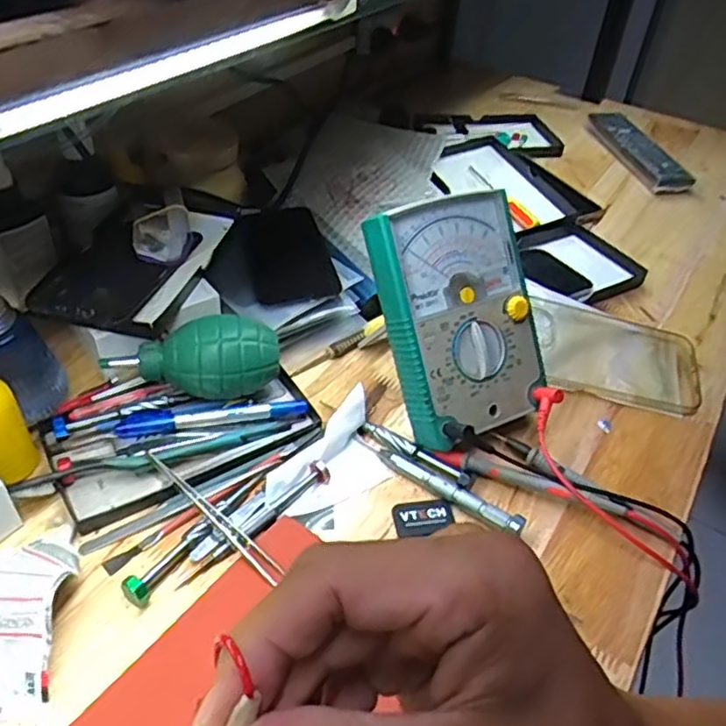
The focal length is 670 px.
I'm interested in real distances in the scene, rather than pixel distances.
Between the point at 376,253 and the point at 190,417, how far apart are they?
17.2 centimetres

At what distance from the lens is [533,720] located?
158mm

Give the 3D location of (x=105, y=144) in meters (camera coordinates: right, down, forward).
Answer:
(-0.242, -0.206, 0.627)

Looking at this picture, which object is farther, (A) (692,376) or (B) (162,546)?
(A) (692,376)

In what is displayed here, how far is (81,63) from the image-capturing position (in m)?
0.224

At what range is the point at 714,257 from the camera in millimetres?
709

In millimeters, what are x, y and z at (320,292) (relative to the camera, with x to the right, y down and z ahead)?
(-35, -58, 544)

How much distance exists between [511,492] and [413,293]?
153mm

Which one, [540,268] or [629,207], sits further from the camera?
[629,207]

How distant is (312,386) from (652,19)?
7.825 ft

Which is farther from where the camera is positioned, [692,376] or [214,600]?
[692,376]

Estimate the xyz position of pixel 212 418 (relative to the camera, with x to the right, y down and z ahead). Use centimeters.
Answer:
(-10.6, 3.9, 46.9)

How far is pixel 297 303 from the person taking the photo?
1.740 feet

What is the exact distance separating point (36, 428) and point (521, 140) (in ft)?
2.353

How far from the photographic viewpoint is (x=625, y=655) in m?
0.380

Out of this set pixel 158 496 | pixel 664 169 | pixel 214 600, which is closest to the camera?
pixel 214 600

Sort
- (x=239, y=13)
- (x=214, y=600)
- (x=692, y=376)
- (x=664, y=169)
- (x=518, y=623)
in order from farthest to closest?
(x=664, y=169) → (x=692, y=376) → (x=214, y=600) → (x=239, y=13) → (x=518, y=623)

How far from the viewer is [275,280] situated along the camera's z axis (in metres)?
0.554

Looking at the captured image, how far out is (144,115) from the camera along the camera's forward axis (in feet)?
2.083

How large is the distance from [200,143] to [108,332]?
24.5cm

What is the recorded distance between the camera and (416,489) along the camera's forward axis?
455 mm

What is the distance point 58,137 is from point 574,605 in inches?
20.64

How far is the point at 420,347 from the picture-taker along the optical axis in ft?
1.466
